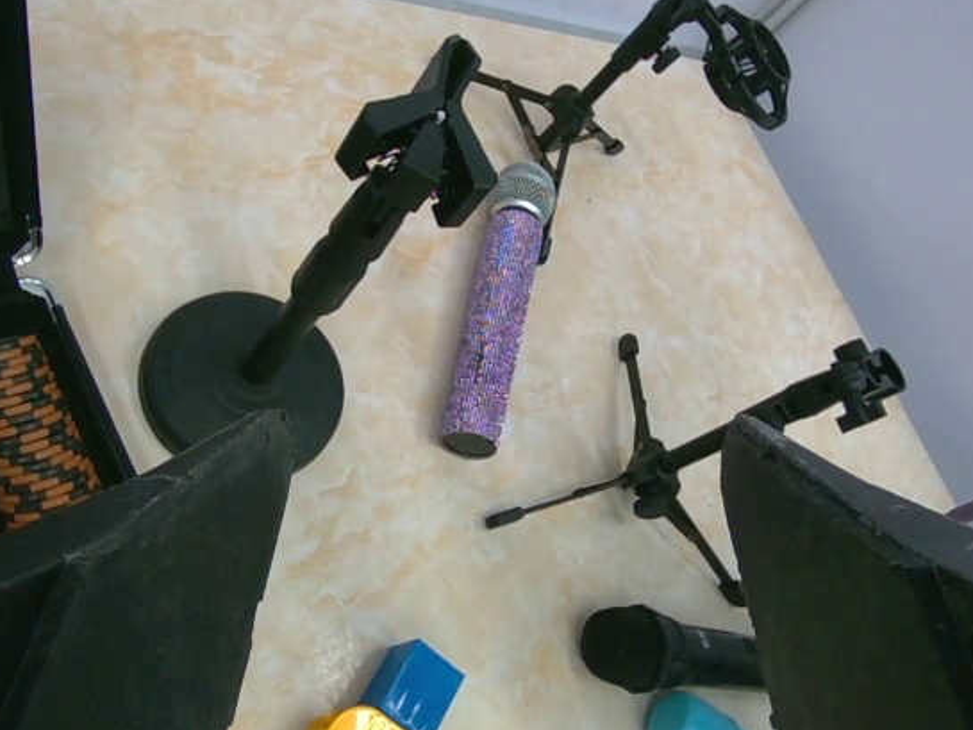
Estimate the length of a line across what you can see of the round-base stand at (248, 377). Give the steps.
Physical size ≈ 10.7 cm
Edges: (142, 363), (344, 390)
Size in the image = √((344 − 142)² + (390 − 363)²) = 204 px
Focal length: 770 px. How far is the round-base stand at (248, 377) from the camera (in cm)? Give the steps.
Depth = focal length × physical size / size in the image = 770 × 10.7 / 204 = 40.4 cm
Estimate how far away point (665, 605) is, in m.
0.52
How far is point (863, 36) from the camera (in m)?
0.88
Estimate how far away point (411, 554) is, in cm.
43.8
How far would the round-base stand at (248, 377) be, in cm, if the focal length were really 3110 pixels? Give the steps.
Depth = focal length × physical size / size in the image = 3110 × 10.7 / 204 = 163.1 cm
